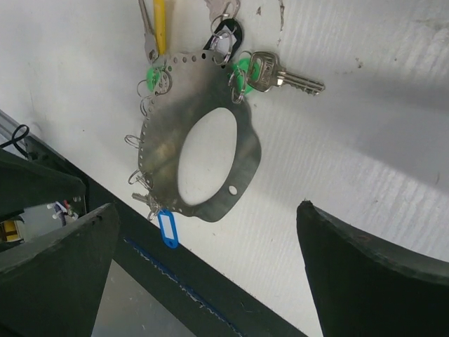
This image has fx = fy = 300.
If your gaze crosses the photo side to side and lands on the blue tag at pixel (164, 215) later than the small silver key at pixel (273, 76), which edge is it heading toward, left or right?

Left

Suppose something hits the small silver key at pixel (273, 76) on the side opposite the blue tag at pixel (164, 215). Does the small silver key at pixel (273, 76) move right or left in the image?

Left

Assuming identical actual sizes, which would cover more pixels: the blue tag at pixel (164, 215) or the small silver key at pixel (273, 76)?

The small silver key

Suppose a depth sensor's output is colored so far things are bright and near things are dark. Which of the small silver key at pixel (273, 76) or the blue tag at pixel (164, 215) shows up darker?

The small silver key

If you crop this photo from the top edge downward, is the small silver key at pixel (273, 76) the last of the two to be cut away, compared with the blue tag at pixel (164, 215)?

No

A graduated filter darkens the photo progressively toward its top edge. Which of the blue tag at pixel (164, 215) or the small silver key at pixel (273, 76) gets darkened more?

The small silver key

